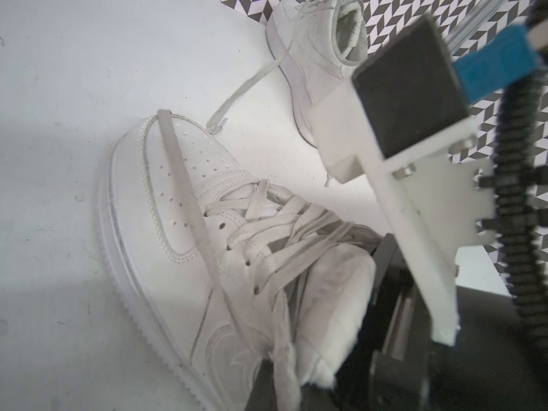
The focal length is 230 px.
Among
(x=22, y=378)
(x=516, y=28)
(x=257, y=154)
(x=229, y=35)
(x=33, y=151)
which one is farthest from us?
(x=229, y=35)

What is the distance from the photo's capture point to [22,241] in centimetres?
13.6

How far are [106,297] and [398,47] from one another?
19.0 cm

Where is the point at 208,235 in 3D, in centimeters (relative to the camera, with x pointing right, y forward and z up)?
(-3.6, 12.6, -1.6)

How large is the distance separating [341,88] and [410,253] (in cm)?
5.8

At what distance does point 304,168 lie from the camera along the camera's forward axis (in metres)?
0.314

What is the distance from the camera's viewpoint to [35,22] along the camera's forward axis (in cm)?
21.0

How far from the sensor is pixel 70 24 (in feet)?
0.747

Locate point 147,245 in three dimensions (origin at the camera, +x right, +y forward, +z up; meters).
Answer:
(-0.073, 0.131, -0.022)

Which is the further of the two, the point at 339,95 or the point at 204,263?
the point at 204,263

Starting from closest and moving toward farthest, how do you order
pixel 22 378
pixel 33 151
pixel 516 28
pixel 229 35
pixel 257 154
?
pixel 516 28
pixel 22 378
pixel 33 151
pixel 257 154
pixel 229 35

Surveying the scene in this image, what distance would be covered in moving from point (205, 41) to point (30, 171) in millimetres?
270

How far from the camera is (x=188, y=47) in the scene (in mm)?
307

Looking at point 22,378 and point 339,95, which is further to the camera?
point 22,378

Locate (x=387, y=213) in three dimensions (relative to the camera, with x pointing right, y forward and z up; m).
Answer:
(0.040, 0.081, -0.003)

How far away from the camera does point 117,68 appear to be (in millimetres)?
232

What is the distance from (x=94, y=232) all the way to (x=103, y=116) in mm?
102

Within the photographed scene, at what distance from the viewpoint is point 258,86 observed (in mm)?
347

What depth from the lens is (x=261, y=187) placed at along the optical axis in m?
0.140

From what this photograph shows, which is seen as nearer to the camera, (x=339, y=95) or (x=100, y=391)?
(x=339, y=95)

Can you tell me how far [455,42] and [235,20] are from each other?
2.009 ft

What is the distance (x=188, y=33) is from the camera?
0.320m

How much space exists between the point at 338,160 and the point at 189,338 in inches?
4.37
